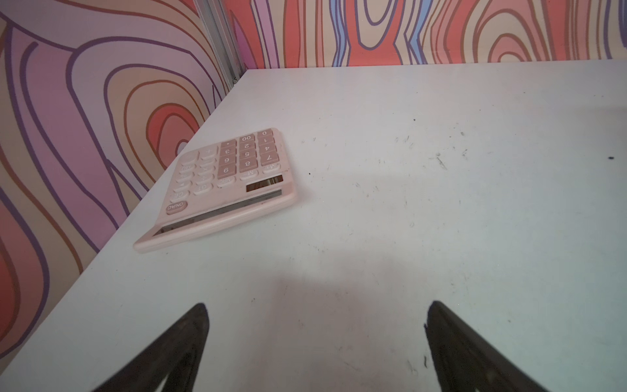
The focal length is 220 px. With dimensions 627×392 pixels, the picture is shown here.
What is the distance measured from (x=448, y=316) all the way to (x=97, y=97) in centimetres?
36.8

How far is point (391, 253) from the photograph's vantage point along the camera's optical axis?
0.17m

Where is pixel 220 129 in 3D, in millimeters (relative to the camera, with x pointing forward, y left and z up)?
(304, 132, 82)

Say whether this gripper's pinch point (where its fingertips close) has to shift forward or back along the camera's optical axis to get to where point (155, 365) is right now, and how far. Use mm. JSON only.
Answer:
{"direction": "back", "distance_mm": 30}

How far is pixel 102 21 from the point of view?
0.24 metres

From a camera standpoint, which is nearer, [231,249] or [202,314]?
[202,314]

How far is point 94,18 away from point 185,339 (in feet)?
1.11

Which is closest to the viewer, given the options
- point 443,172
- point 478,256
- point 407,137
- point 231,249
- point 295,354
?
point 295,354

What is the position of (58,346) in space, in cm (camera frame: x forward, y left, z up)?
(15.9, 18.7, -10.4)

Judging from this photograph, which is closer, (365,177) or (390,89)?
(365,177)

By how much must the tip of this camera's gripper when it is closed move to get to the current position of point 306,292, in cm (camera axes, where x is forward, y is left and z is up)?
(6.6, 0.6, -1.7)

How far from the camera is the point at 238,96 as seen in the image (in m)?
0.35

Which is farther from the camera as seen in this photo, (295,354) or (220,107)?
(220,107)

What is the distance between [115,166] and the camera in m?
0.27

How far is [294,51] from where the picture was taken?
0.41m

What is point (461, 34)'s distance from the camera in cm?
34.3

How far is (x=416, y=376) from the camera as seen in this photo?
0.411ft

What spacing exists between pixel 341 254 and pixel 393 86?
258 millimetres

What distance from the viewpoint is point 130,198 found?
0.29m

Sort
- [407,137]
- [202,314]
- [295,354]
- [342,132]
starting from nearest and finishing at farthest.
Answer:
[202,314]
[295,354]
[407,137]
[342,132]

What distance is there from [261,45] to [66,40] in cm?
27.6

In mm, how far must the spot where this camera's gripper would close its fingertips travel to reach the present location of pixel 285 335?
67

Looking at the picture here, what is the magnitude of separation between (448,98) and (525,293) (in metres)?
0.23

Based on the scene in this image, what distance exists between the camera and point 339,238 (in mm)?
183

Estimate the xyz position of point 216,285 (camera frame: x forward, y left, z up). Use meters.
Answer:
(0.172, 0.078, -0.068)

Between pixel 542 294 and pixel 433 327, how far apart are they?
0.11 meters

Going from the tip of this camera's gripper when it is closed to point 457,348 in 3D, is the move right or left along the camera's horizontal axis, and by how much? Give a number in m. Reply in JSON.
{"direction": "right", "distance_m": 0.049}
